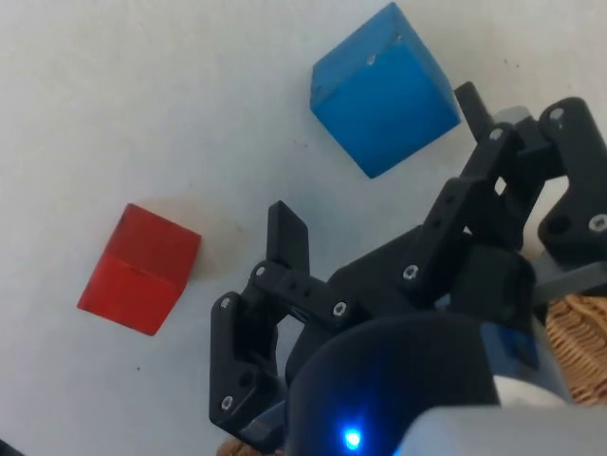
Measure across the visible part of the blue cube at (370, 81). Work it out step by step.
Real size ~ 6.5 cm
Edge pixels: (342, 41), (418, 149)
Size in pixels = sqrt((418 - 342)**2 + (149 - 41)**2) = 132 px
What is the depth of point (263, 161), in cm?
33.0
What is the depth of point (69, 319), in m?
0.421
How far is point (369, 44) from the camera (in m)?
0.254
